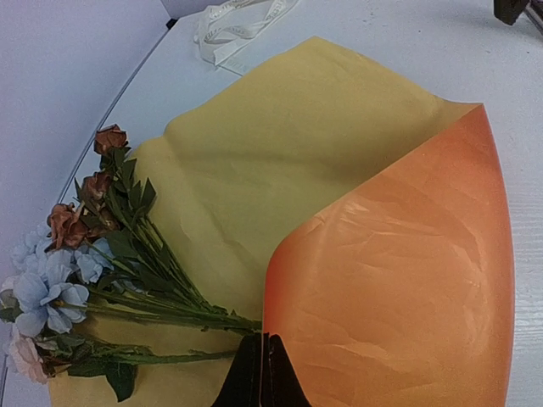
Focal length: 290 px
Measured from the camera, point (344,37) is 13.4 inches away.
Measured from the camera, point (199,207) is 10.5 inches away.
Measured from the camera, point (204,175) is 11.3 inches away.
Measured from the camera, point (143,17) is 20.6 inches away.
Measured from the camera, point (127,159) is 13.3 inches away.
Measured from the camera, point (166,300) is 8.3 inches away.
